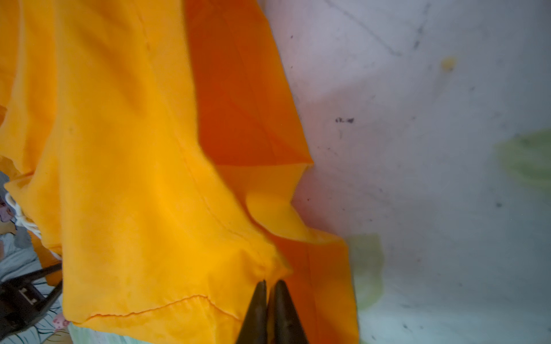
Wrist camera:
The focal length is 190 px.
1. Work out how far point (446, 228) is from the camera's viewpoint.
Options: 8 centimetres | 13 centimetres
8 centimetres
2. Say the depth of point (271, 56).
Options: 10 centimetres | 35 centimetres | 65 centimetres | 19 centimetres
10 centimetres
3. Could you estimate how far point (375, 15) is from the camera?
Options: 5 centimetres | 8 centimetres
8 centimetres
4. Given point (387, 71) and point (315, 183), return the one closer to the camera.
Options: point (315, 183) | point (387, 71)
point (387, 71)
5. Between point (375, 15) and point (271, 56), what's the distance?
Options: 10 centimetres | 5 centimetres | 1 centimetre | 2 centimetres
5 centimetres
